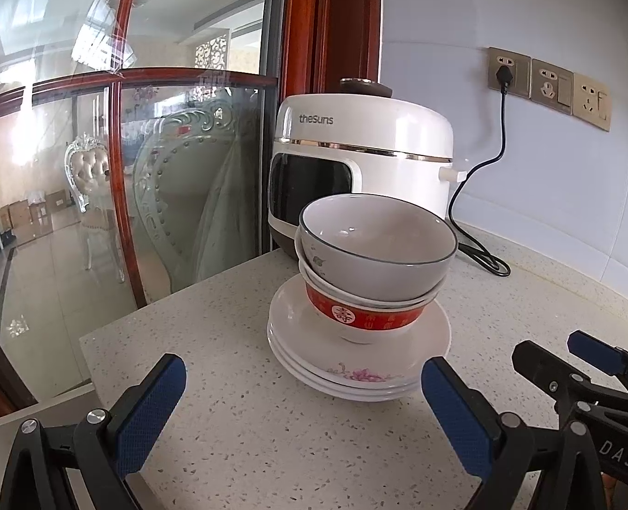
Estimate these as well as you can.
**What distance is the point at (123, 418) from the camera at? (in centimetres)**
about 5.5 centimetres

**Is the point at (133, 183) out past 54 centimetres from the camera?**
no

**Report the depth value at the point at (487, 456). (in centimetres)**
about 4.9 centimetres

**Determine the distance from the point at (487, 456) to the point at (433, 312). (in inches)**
about 7.1 inches

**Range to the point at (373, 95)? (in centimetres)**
about 29.4 centimetres

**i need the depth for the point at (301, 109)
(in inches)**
about 10.7 inches

